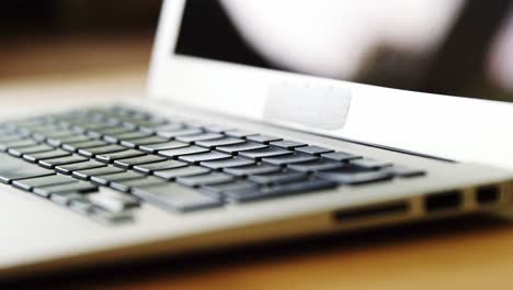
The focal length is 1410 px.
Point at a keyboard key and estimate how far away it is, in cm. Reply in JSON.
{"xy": [278, 190], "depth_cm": 39.8}
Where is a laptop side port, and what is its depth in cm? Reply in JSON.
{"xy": [372, 212], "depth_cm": 39.6}
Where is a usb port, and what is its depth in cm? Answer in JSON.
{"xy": [443, 201], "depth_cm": 40.7}
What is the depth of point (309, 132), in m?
0.505
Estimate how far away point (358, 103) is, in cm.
48.7
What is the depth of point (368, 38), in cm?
49.8
